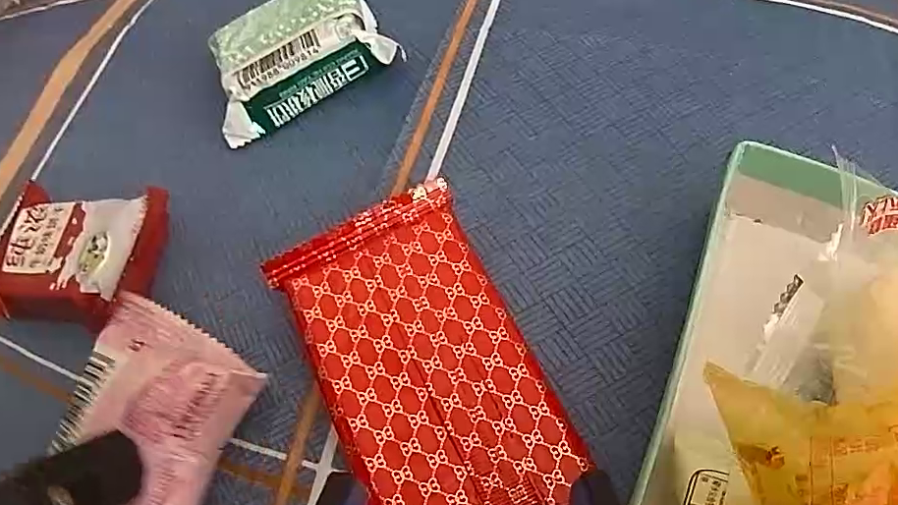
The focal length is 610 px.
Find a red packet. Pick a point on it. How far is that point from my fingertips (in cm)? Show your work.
Where the fingertips would meet: at (468, 495), depth ≈ 12.9 cm
Red packet: at (434, 394), depth ≈ 15.5 cm
Ahead = object depth − fingertip depth = 15.5 − 12.9 = 2.6 cm
Right of the fingertips ≈ -0.9 cm
Down from the fingertips ≈ -2.0 cm
Straight-line distance = √(ahead² + right² + down²) = √(2.6² + (-0.9)² + (-2.0)²) = 3.4 cm
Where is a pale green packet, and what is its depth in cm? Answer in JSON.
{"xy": [297, 70], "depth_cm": 19.7}
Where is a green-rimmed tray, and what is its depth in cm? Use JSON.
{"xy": [690, 325], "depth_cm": 13.2}
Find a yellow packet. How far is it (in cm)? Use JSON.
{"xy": [876, 492], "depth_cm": 7.4}
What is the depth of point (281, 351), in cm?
17.6
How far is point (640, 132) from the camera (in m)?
0.189
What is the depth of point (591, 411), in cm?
15.6
